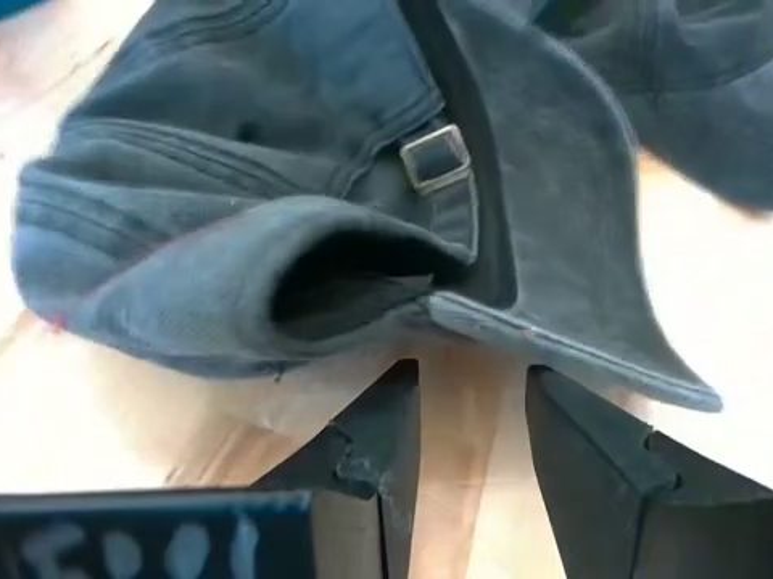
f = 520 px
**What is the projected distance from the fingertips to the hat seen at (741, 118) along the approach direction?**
18.2 cm

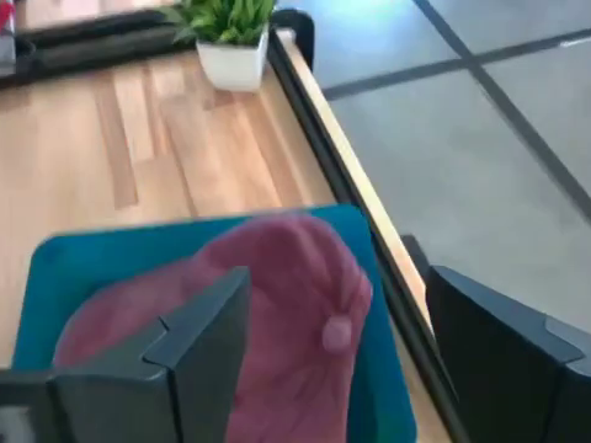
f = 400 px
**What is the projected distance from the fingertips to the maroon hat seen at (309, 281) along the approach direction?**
10.6 cm

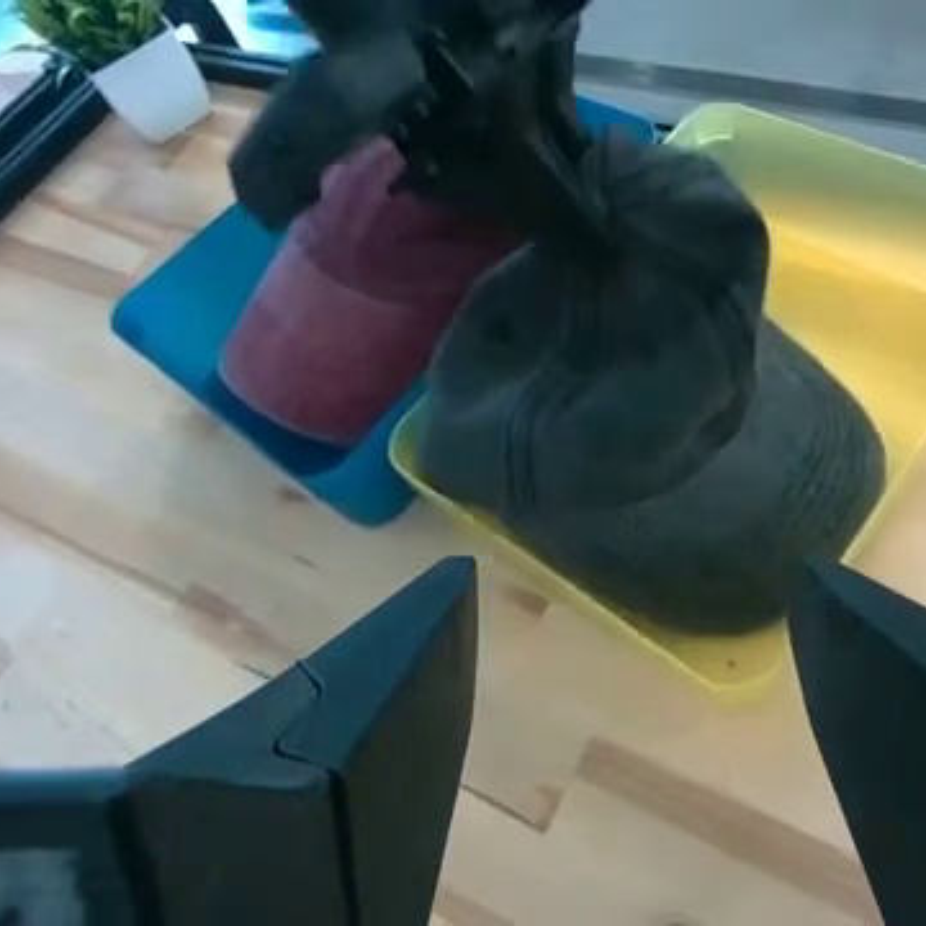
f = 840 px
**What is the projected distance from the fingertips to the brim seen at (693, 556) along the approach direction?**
19.3 cm

